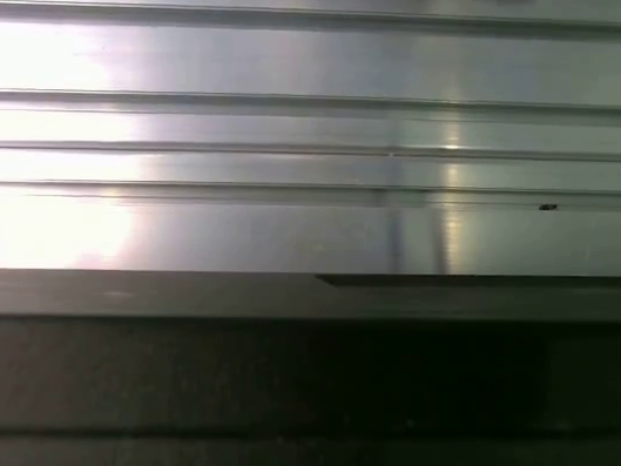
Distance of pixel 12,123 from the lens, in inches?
8.1 inches.
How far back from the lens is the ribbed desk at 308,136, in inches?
8.4 inches.
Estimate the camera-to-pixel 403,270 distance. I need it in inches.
8.5 inches.
